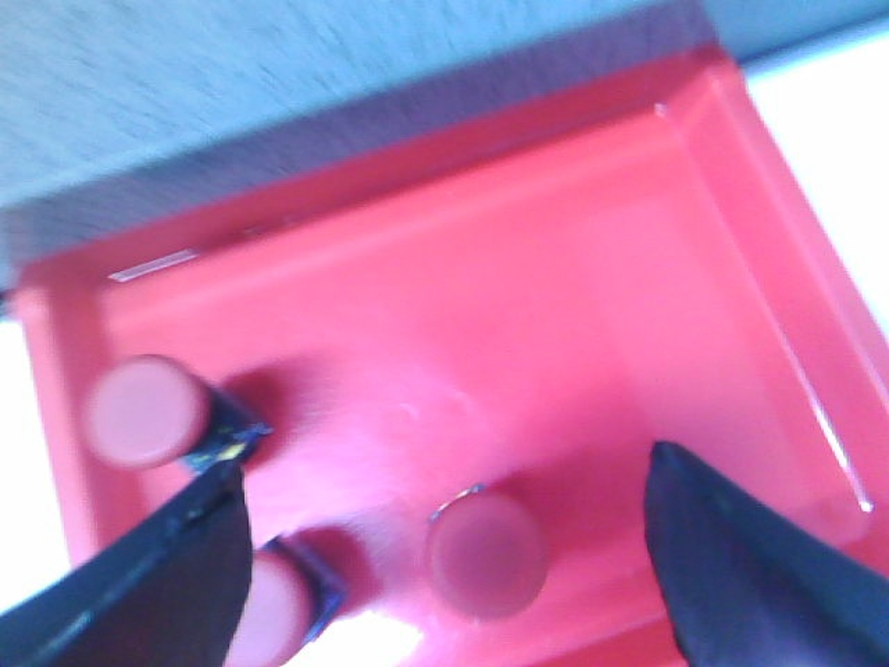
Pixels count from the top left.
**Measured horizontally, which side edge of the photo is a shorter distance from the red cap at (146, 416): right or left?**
Left

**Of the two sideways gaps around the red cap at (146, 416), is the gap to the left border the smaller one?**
Yes

